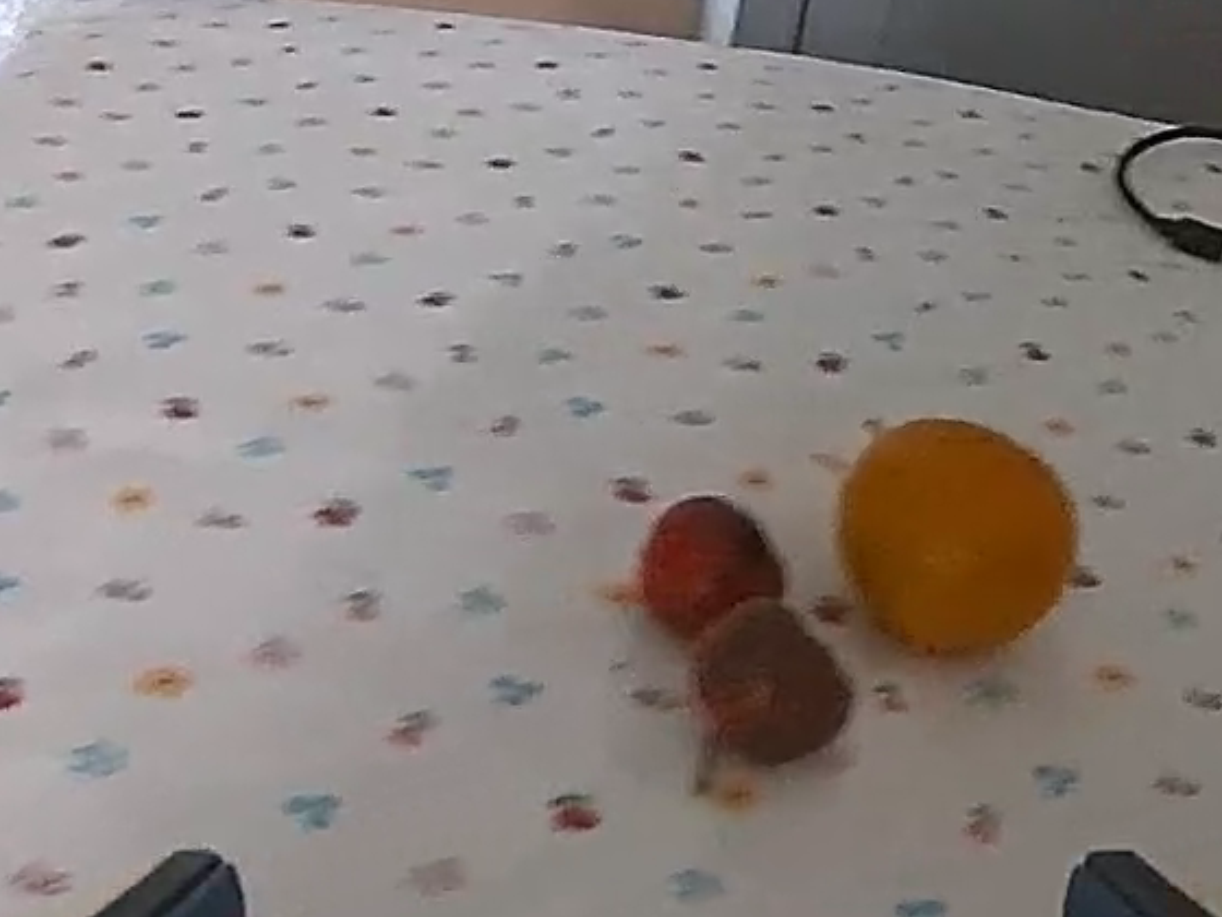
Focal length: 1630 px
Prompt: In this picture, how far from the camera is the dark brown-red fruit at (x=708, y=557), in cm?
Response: 26.4 cm.

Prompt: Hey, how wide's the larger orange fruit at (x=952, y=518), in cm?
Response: 4.1 cm.

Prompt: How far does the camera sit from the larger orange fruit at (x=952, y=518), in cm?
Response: 26.9 cm.

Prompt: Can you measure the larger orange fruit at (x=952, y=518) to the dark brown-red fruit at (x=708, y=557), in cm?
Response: 4.1 cm.

